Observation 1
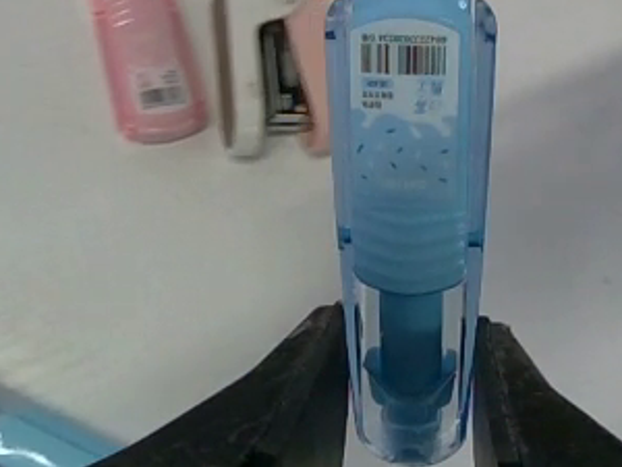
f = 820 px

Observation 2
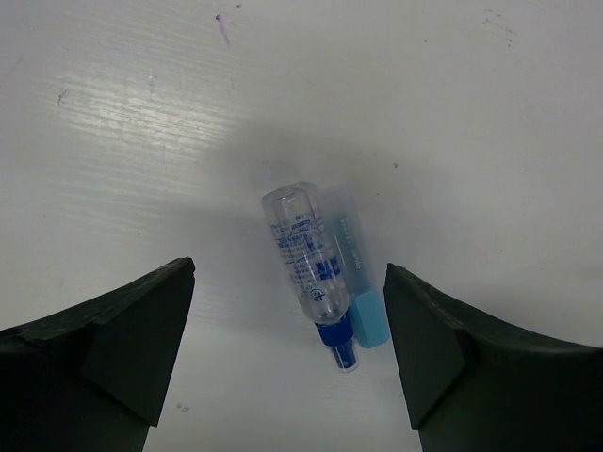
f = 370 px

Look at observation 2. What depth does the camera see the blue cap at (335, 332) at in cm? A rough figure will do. 24
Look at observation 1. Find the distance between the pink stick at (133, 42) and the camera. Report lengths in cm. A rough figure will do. 26
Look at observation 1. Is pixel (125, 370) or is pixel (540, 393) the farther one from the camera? pixel (125, 370)
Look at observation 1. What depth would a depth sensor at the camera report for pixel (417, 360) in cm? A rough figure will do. 14
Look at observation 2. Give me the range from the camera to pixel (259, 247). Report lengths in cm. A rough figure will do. 24
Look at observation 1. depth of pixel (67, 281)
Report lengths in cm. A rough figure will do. 25
